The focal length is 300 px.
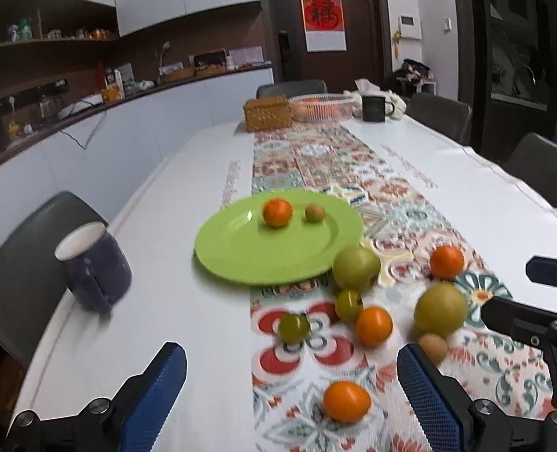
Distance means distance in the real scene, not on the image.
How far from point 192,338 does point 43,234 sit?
38.1cm

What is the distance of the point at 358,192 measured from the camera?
48.9 centimetres

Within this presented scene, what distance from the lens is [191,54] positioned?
1.92m

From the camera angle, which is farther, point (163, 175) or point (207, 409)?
point (163, 175)

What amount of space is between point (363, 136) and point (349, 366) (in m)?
0.72

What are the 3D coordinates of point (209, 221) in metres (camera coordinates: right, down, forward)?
(-0.099, -0.007, 0.420)

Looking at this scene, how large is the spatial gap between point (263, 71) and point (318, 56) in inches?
25.85

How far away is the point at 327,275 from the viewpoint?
0.32m

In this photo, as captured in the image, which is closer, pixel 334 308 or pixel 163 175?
pixel 334 308

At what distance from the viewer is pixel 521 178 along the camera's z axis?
1.638ft

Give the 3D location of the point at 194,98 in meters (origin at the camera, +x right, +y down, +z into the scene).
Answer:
(-0.582, -0.898, 1.859)

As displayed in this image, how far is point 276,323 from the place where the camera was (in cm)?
27.2

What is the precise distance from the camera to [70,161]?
3.238ft

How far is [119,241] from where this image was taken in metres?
0.46

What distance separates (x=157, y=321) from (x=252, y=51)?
2160mm

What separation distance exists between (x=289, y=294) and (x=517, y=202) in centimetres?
46.7

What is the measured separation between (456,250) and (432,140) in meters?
0.61

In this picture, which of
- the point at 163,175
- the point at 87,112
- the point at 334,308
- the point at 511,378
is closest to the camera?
the point at 511,378

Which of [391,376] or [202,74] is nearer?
[391,376]

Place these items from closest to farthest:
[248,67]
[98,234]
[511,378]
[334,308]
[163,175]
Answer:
[511,378] < [334,308] < [98,234] < [163,175] < [248,67]

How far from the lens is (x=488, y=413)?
0.05 metres

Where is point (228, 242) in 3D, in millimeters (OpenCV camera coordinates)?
(-67, 21, 391)

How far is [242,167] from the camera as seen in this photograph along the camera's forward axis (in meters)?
0.67
